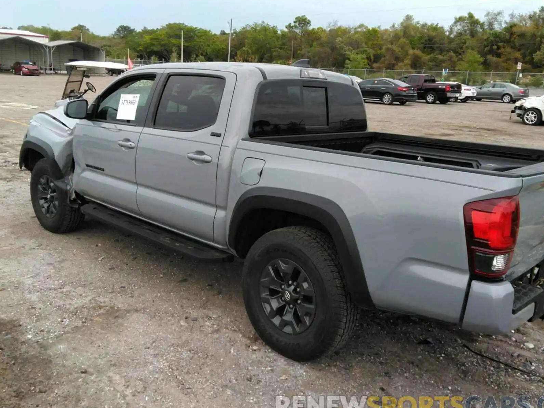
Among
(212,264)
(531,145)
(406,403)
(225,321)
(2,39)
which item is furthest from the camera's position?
(2,39)

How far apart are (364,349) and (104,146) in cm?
285

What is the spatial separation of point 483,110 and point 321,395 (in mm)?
26055

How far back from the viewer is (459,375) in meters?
3.03

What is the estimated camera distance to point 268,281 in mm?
3129

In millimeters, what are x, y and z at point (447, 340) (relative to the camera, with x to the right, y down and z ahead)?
(1273, 985, 3428)

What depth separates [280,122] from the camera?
3.58 meters

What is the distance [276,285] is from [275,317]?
0.72 feet

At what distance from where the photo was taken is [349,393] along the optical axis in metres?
2.83

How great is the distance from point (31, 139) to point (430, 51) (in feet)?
268

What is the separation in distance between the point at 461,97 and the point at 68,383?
104ft

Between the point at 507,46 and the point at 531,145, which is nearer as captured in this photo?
the point at 531,145

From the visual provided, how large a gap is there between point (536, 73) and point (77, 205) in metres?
51.8

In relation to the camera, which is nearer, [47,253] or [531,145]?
[47,253]

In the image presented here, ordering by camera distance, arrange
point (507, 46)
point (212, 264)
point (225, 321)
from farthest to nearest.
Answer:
point (507, 46) > point (212, 264) > point (225, 321)

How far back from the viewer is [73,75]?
11544mm

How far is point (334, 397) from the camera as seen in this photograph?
2.79 metres

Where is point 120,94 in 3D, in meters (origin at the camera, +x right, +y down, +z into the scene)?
(-1.39, -1.01, 4.36)

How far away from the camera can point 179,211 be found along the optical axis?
143 inches

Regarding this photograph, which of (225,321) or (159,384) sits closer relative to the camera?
(159,384)

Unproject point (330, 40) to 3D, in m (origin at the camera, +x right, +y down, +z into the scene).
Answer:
(9.68, -27.07, 77.10)

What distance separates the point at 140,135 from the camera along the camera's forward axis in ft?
13.0

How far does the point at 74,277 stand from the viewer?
4.18 m
